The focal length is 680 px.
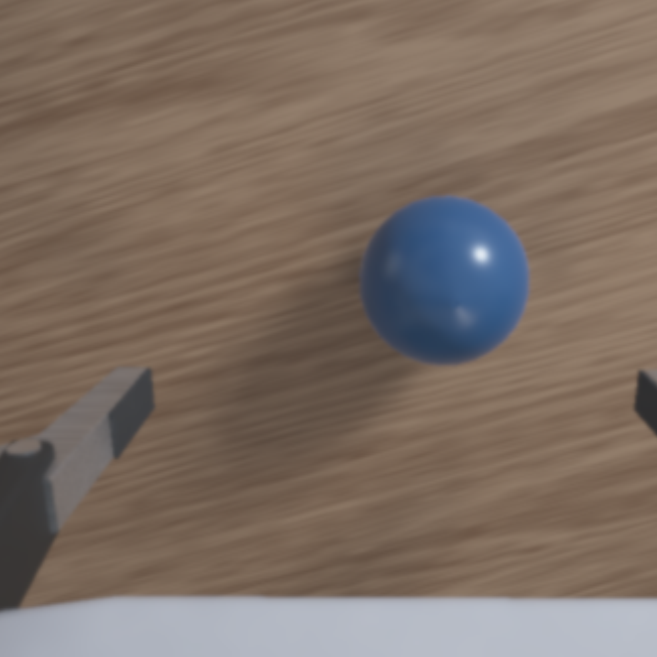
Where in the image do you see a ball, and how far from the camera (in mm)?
(444, 281), 130 mm

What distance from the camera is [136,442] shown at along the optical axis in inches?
7.25

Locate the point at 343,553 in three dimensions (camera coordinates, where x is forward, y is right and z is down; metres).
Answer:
(0.192, 0.005, 0.063)

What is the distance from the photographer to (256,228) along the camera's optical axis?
0.544ft

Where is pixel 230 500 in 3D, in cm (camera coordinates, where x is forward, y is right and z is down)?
(18.8, -2.6, 4.7)

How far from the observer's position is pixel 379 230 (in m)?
0.143

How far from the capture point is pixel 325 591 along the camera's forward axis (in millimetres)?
196

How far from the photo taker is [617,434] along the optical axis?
0.178m

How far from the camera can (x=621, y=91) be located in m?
0.153

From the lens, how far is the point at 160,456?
18.5 cm

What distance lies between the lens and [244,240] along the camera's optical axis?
0.547 feet
